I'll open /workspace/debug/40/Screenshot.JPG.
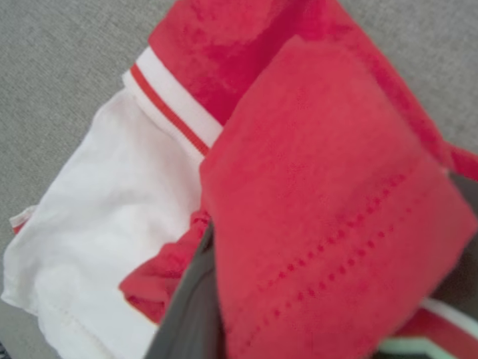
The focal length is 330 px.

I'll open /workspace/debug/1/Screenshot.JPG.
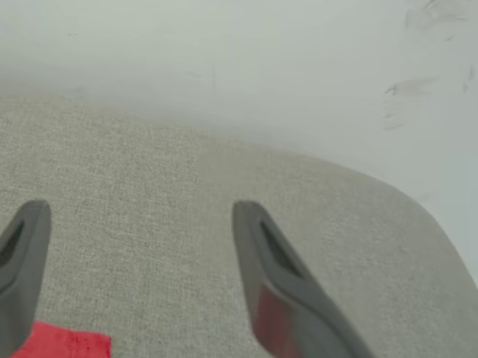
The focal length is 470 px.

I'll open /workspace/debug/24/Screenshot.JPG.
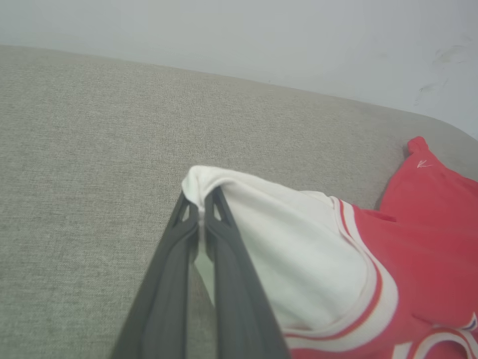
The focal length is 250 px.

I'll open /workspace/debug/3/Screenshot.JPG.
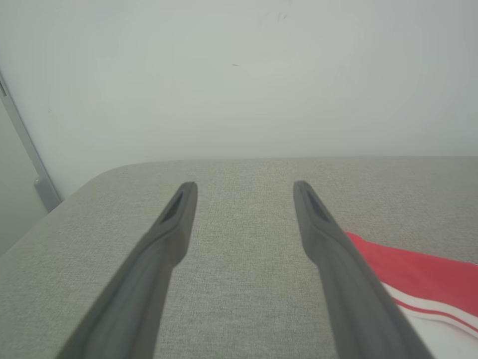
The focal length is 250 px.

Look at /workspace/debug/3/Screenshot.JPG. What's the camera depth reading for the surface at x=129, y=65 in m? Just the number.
0.588
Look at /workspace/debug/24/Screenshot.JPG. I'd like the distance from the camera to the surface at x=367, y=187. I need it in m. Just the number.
0.275
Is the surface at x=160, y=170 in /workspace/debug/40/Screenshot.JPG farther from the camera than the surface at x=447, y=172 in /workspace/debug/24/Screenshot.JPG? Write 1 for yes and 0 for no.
0
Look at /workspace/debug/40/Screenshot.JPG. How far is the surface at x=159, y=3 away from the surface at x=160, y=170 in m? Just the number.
0.089
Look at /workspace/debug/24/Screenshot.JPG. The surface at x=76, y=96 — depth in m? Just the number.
0.243
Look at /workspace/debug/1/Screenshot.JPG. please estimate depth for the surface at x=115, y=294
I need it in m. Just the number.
0.237
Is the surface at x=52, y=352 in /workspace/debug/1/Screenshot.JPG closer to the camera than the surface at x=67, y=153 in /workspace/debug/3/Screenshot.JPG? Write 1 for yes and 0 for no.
1
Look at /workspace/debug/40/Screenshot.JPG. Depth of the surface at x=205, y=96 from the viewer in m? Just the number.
0.104
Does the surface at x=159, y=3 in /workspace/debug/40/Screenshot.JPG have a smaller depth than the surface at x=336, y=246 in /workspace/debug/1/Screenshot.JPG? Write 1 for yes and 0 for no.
1
